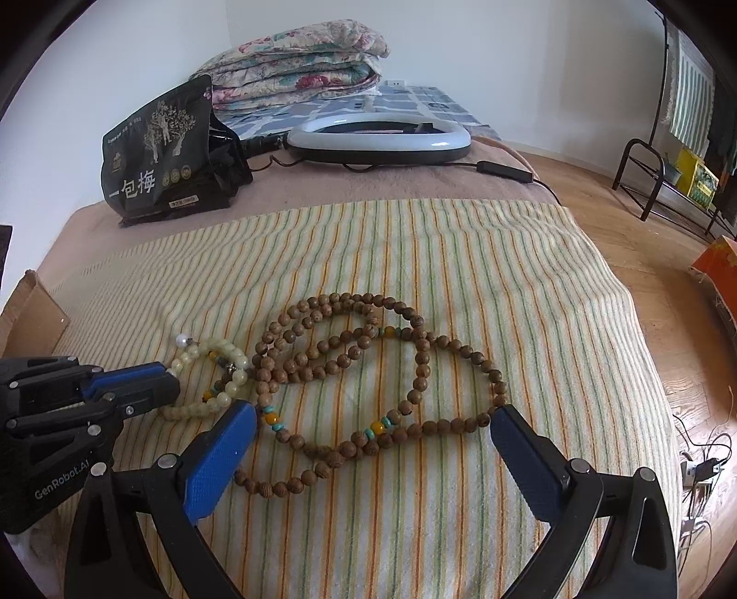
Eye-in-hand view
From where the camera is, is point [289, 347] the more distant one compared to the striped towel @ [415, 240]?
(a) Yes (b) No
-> b
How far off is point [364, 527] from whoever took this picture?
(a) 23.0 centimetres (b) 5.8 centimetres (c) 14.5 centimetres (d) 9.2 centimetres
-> d
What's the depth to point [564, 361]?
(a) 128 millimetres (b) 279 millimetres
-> a
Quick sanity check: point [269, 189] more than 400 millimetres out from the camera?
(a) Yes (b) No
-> b
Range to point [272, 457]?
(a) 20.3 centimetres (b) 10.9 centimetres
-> b
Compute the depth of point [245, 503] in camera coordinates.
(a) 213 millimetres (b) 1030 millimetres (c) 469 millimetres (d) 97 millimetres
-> d
